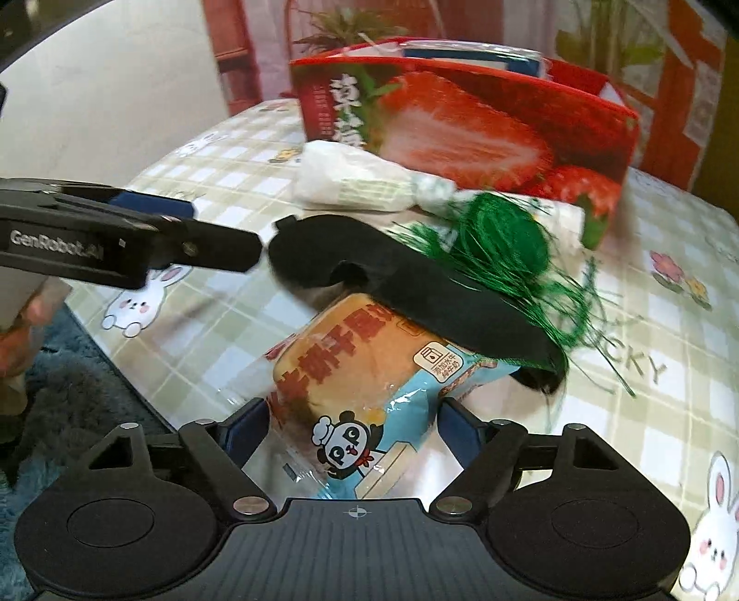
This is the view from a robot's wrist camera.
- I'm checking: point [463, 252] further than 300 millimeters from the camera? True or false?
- False
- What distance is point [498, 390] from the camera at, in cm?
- 18.5 centimeters
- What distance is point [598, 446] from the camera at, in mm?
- 68 millimeters
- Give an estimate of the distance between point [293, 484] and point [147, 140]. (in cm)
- 124.3 centimeters
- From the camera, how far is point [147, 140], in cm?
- 91.7 centimeters
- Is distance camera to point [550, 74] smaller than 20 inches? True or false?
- True
